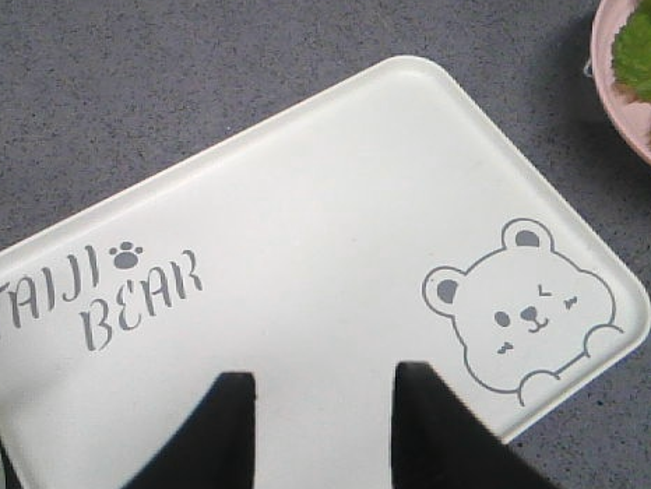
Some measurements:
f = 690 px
the point at 190,24 camera depth ... 52.7 centimeters.
the point at 352,166 to the point at 95,382 straight line ... 21.6 centimeters.
closest between the point at 0,249 and the point at 411,30 ... The point at 0,249.
less depth (the point at 185,387 vs the point at 352,166) ... The point at 185,387.
the point at 95,382 camera distance ... 39.8 centimeters.
